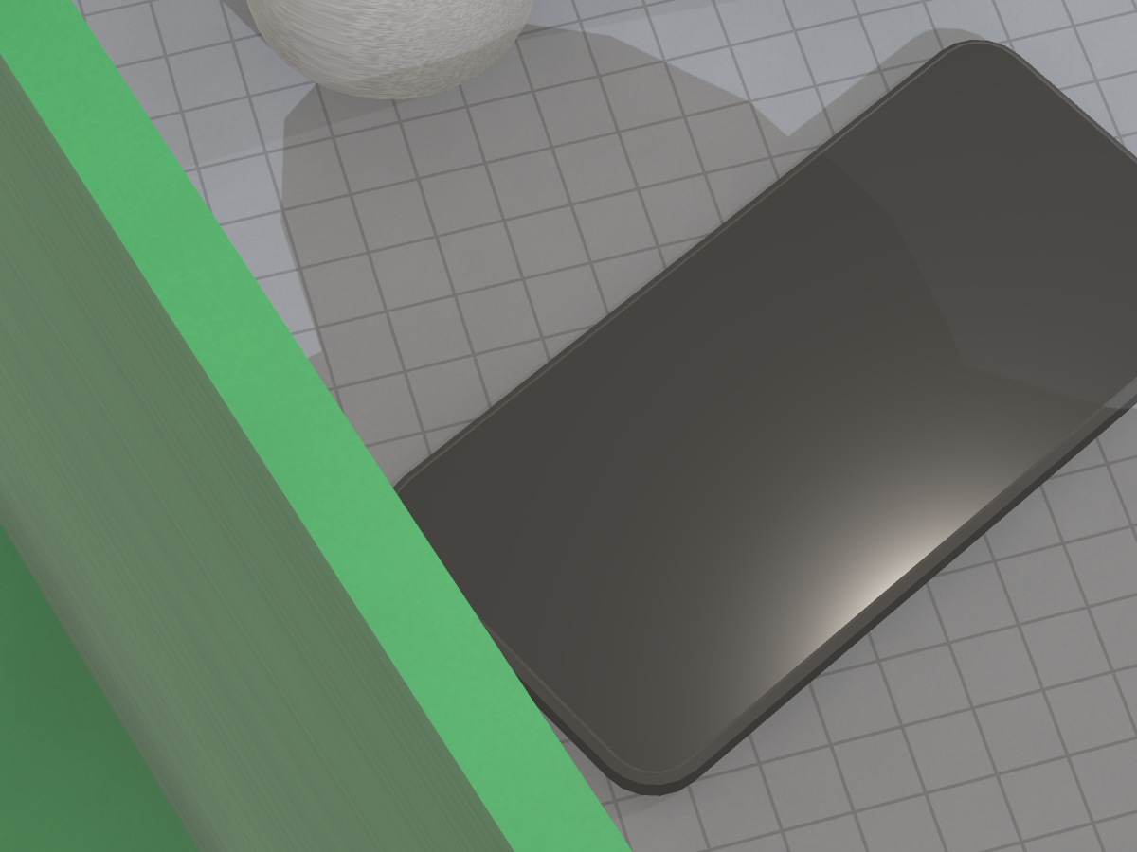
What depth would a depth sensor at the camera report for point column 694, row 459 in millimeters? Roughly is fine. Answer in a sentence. Along the camera's viewing axis, point column 694, row 459 is 702 mm out.
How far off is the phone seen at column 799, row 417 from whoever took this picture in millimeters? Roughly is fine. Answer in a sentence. The phone seen at column 799, row 417 lies at roughly 706 mm from the camera.
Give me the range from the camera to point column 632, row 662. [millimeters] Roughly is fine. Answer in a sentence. The picture puts point column 632, row 662 at a depth of 683 mm.
